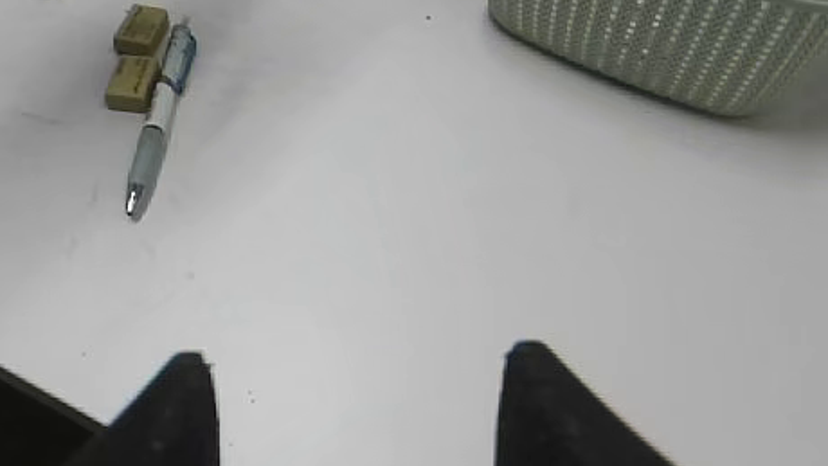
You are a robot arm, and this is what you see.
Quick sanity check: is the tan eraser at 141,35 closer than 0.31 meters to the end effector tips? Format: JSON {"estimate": false}
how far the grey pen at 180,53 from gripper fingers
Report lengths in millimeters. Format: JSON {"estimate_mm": 403}
